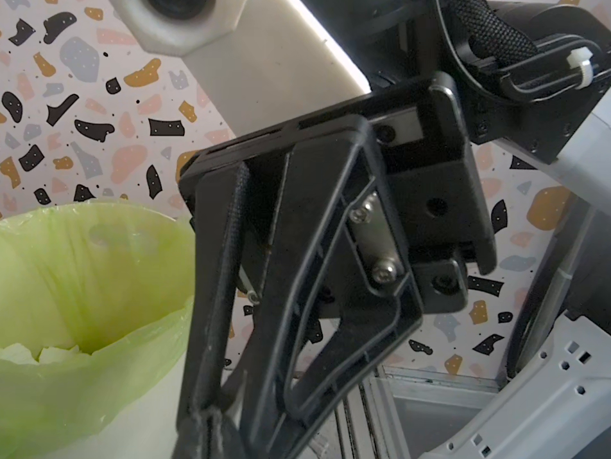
The surface at column 181, row 438 appears at a camera distance of 8.5 centimetres.
The surface at column 382, row 325 appears at a camera distance of 14.0 centimetres.
The surface at column 428, row 15 appears at a camera distance of 19.9 centimetres.
The surface at column 561, row 130 appears at a camera distance of 23.3 centimetres.
The surface at column 89, row 87 appears at a camera distance of 55.4 centimetres.
